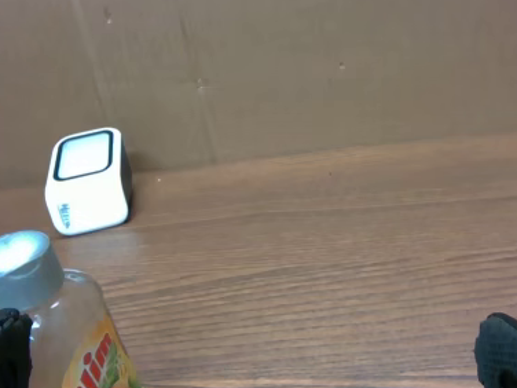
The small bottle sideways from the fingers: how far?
Approximately 0.085 metres left.
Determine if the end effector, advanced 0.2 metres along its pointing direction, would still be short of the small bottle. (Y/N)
N
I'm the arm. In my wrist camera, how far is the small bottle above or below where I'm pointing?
I'd say 0.110 metres down.
